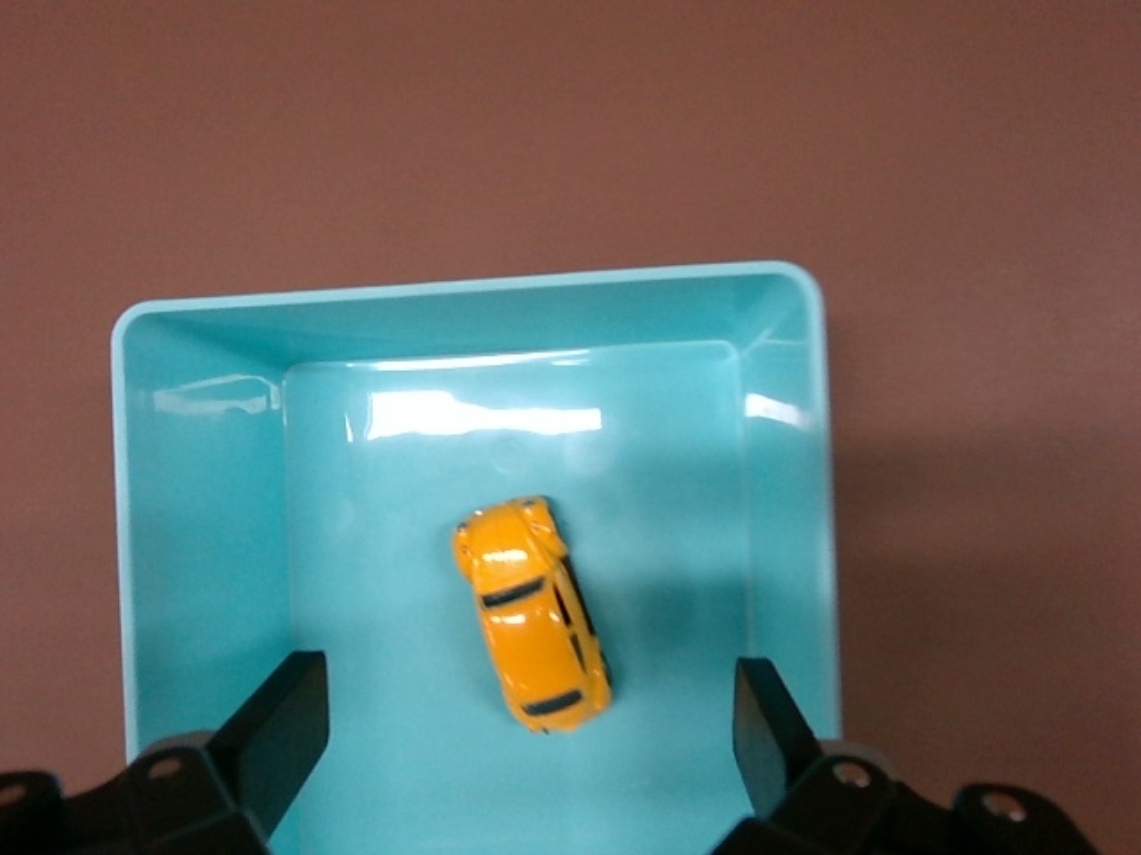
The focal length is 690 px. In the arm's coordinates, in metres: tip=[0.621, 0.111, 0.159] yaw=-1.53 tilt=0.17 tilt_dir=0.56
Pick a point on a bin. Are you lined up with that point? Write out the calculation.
Bin: pixel (123, 537)
Spot straight below the gripper: (582, 591)
Offset right in the picture ~ -0.155 m
Offset up in the picture ~ 0.034 m
Picture right, in the arm's axes = (cos(yaw), sin(yaw)) = (cos(-1.53), sin(-1.53)) = (0.041, -0.999)
Picture up, in the arm's axes = (-sin(yaw), cos(yaw)) = (0.999, 0.041)
Move = offset right * picture right + offset up * picture up = -0.155 * (0.041, -0.999) + 0.034 * (0.999, 0.041) = (0.028, 0.156) m
Goal = tip + move = (0.621, 0.111) + (0.028, 0.156) = (0.649, 0.267) m
Distance to move = sqrt(0.028**2 + 0.156**2) = 0.158 m
Lined up (within 0.02 m)? 0.158 >= 0.02, so no
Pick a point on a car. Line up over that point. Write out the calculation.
Car: pixel (528, 611)
Spot straight below the gripper: (582, 591)
Offset right in the picture ~ -0.020 m
Offset up in the picture ~ -0.004 m
Picture right, in the arm's axes = (cos(yaw), sin(yaw)) = (cos(-1.53), sin(-1.53)) = (0.041, -0.999)
Picture up, in the arm's axes = (-sin(yaw), cos(yaw)) = (0.999, 0.041)
Move = offset right * picture right + offset up * picture up = -0.020 * (0.041, -0.999) + (-0.004) * (0.999, 0.041) = (-0.005, 0.020) m
Goal = tip + move = (0.621, 0.111) + (-0.005, 0.020) = (0.616, 0.131) m
Distance to move = sqrt((-0.005)**2 + 0.020**2) = 0.021 m
Already lined up (within 0.02 m)? 0.021 >= 0.02, so no
